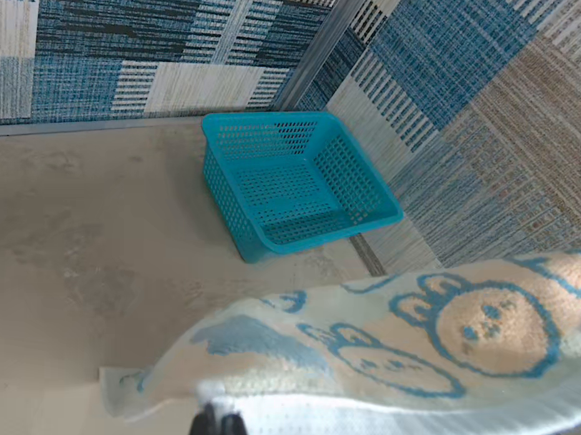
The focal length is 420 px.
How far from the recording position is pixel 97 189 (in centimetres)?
62.6

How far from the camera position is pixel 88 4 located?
0.56 meters

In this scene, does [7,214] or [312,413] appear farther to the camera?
[7,214]

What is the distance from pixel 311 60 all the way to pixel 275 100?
0.12m

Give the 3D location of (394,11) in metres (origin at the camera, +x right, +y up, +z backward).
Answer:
(0.181, 0.351, -0.785)

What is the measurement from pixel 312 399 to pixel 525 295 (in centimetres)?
13.2

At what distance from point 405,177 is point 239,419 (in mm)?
781

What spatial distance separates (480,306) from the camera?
19.5 centimetres

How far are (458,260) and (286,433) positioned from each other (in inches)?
28.97

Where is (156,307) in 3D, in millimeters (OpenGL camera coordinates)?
(-193, -118, -574)

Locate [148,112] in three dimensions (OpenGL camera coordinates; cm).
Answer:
(-28.6, 19.7, -79.1)

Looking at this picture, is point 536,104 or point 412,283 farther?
point 536,104

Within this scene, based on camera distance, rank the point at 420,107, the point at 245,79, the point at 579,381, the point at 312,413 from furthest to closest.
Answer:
the point at 245,79 → the point at 420,107 → the point at 579,381 → the point at 312,413

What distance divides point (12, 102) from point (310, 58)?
0.60m

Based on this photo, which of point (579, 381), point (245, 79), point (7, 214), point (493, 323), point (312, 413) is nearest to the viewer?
point (312, 413)

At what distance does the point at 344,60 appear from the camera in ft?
2.90

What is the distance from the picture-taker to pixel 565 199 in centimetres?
65.7

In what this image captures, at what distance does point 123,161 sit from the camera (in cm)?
68.3

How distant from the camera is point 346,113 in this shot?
2.958 ft

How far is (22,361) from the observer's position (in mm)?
449

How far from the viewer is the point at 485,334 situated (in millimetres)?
185

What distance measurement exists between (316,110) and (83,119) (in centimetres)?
50.1
